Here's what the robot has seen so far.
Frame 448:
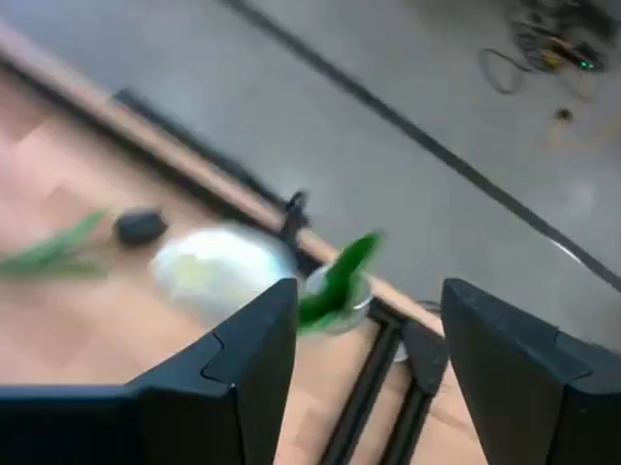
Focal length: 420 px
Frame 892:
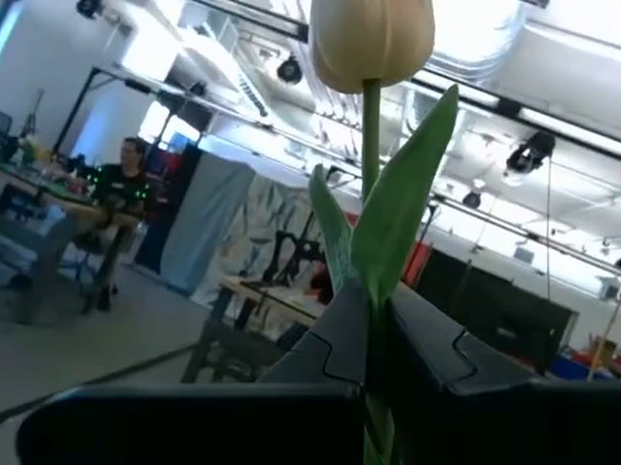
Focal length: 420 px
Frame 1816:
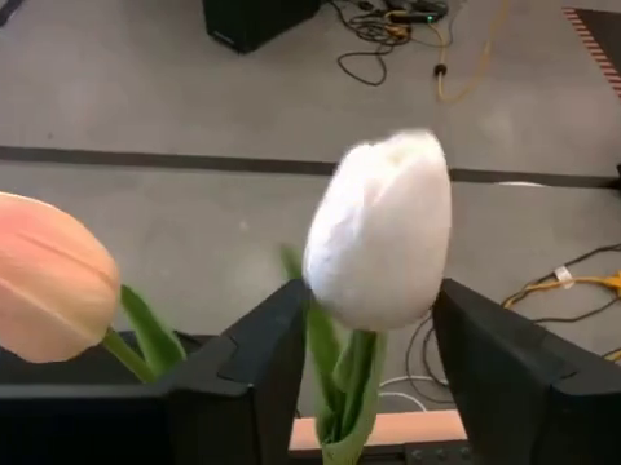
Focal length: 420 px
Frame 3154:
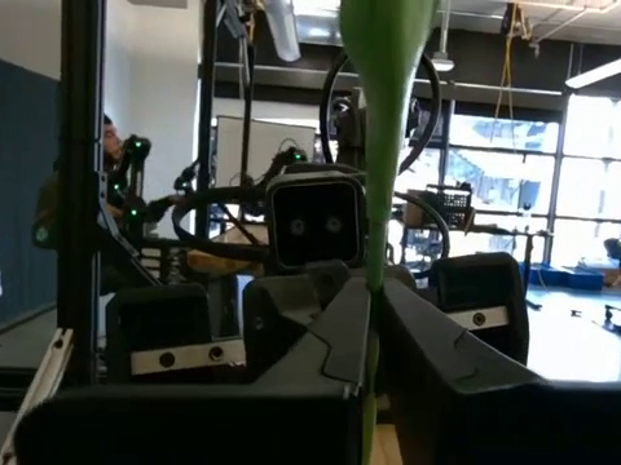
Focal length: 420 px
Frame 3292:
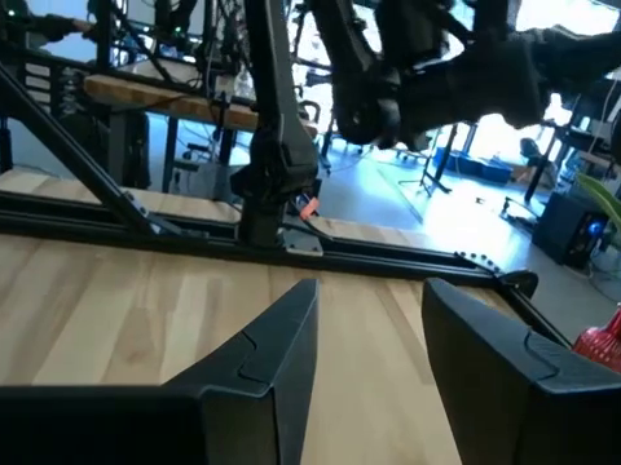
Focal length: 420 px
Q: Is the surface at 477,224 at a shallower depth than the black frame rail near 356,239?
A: No
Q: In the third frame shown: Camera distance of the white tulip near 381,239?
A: Looks like 9.1 cm.
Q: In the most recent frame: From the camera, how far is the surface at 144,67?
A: Looks like 163.6 cm.
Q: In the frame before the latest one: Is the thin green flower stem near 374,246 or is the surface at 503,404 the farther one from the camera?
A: The thin green flower stem near 374,246 is farther.
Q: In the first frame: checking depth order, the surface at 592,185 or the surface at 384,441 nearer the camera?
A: The surface at 384,441, it seems.
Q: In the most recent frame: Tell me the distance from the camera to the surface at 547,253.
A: Depth: 327.5 cm.
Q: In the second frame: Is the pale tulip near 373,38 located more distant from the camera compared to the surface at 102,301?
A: No
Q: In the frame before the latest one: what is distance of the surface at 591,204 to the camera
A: Looks like 430.1 cm.
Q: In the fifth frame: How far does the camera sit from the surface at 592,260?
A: I'd say 323.0 cm.
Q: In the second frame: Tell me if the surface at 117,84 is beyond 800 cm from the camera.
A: No
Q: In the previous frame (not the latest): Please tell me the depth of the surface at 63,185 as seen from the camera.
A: Around 50.2 cm.
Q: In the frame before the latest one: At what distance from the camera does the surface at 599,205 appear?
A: About 428.5 cm from the camera.
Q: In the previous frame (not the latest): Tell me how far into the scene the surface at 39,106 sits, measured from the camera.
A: 317.8 cm from the camera.
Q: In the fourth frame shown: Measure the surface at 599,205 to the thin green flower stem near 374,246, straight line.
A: About 521.6 cm apart.
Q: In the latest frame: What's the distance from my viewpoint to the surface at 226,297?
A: 46.8 cm or so.
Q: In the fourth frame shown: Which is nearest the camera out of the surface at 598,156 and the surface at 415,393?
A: It looks like the surface at 415,393 is nearer.
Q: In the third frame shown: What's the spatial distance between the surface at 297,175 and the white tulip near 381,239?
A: Just about 156.2 cm.
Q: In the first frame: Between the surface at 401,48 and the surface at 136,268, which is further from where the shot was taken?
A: The surface at 401,48 lies farther out.
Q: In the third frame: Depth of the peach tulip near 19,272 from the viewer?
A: Roughly 9.9 cm.
